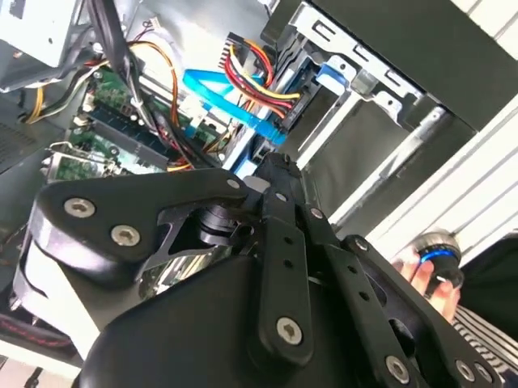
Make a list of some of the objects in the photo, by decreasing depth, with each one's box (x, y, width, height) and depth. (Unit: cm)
- green circuit board: [54, 158, 48, 23]; 38.2 cm
- green circuit board: [70, 131, 93, 44]; 36.5 cm
- black cable: [40, 69, 50, 47]; 33.4 cm
- green circuit board: [94, 69, 124, 75]; 33.2 cm
- black cable: [152, 107, 69, 61]; 29.4 cm
- black cable: [128, 53, 30, 79]; 27.4 cm
- black cable: [57, 26, 35, 53]; 24.3 cm
- black cable: [87, 0, 44, 82]; 19.6 cm
- metal drive bracket: [290, 2, 132, 97]; 15.7 cm

